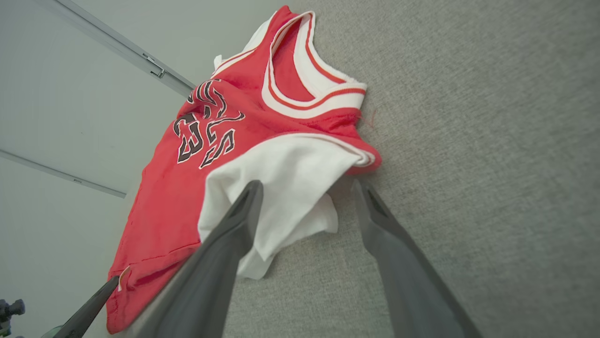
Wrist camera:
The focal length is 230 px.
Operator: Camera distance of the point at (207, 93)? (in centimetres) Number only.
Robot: 26.3
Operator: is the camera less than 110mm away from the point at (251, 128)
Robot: No
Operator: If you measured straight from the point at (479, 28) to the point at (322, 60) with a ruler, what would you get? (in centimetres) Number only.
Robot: 10.4
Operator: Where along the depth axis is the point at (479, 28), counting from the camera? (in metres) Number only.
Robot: 0.117
